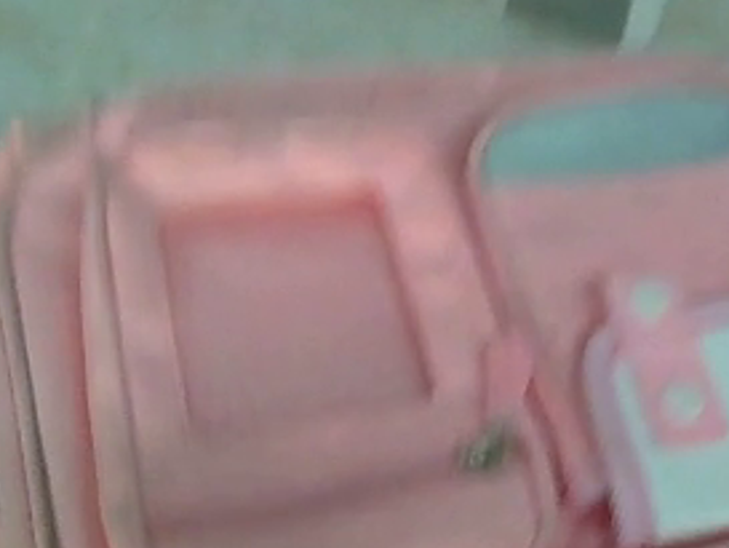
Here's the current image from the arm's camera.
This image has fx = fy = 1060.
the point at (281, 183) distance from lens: 13 in
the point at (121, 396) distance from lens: 11 in
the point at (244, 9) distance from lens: 20 in
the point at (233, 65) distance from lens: 19 in
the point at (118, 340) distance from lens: 12 in
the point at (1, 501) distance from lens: 10 in
